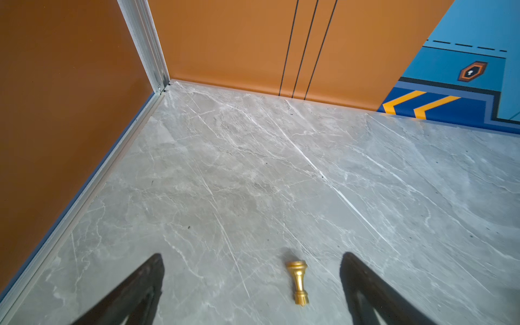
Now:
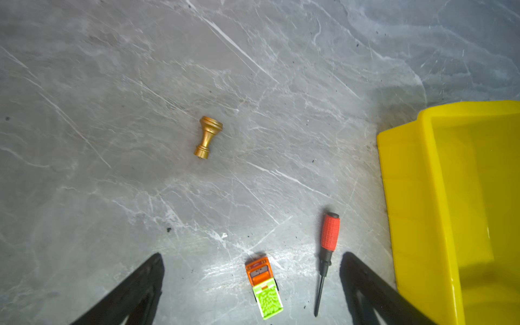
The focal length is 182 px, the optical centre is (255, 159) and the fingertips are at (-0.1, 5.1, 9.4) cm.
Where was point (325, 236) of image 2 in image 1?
out of view
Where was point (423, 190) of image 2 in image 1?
out of view
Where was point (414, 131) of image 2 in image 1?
out of view
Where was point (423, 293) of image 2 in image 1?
out of view
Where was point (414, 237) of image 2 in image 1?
out of view
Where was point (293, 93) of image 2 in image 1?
[417, 269]
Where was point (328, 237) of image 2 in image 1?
out of view
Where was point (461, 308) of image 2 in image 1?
out of view
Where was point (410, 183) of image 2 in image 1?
out of view
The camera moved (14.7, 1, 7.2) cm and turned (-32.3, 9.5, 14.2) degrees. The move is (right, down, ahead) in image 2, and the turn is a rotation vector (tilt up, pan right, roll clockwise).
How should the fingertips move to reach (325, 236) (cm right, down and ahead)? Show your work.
Match in image 1: out of view, so can't triangulate
Estimated depth: about 23.5 cm
Right of the camera: about 9.0 cm
Down from the camera: about 9.2 cm
Offset = (right, down, depth) - fingertips = (9.0, 9.2, 23.5) - (-0.1, 5.1, 9.4) = (9.1, 4.1, 14.1) cm
Would the fingertips close on that exact spot? no
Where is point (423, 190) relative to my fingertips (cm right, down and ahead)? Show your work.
Match in image 1: out of view, so can't triangulate
Estimated depth: about 21.3 cm
Right of the camera: about 19.7 cm
Down from the camera: about 3.4 cm
Offset = (right, down, depth) - fingertips = (19.7, 3.4, 21.3) - (-0.1, 5.1, 9.4) = (19.8, -1.7, 11.9) cm
Would the fingertips close on that exact spot? no
